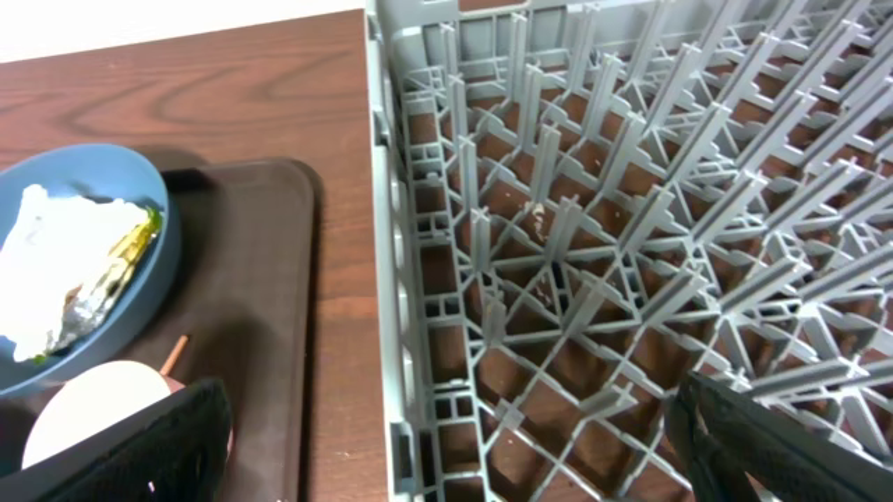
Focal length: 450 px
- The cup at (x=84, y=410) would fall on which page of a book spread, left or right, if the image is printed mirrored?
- right
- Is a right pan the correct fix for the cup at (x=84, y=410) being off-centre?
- no
